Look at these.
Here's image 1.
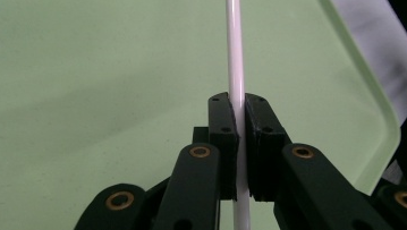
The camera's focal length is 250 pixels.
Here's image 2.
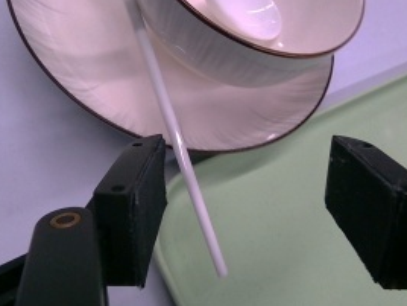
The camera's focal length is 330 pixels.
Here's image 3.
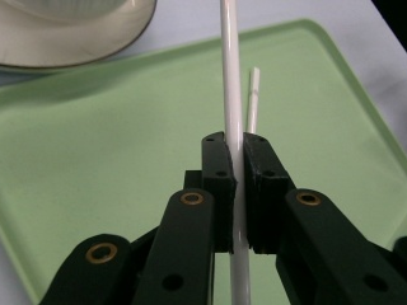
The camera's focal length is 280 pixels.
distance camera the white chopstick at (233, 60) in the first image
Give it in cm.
10.2 centimeters
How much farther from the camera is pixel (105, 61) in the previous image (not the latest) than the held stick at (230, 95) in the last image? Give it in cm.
7.6 centimeters
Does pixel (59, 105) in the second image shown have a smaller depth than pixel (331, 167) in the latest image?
Yes
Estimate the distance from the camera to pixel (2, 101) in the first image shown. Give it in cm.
12.0 centimeters
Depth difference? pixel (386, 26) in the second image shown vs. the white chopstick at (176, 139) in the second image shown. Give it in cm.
13.9 centimeters
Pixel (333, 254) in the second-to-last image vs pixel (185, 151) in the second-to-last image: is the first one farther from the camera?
Yes
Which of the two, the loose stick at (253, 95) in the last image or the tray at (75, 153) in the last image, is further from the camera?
The loose stick
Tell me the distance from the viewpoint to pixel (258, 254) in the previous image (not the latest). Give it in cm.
17.3 centimeters
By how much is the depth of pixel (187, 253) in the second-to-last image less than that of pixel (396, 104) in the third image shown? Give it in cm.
22.5 centimeters
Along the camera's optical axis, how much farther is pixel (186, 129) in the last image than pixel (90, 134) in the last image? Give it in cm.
3.4 centimeters
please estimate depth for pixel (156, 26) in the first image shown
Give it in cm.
17.3 centimeters
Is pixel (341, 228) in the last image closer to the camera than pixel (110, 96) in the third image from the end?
Yes
